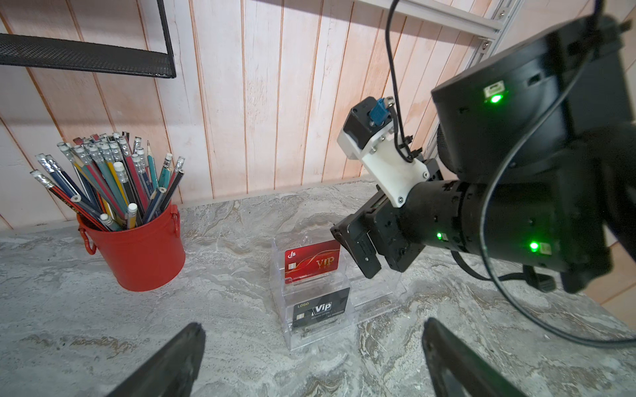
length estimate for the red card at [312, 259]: 8.1 cm
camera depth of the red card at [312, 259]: 31.0 cm
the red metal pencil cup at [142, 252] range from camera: 27.7 cm
